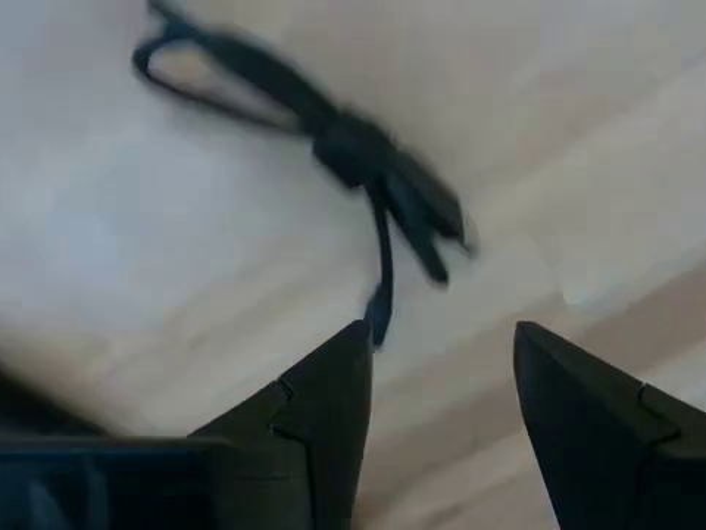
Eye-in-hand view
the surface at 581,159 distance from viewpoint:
14.4 cm
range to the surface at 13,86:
12.6 cm
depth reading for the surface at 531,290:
17.2 cm
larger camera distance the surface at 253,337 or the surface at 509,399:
The surface at 509,399
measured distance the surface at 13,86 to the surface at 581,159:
15.7 cm
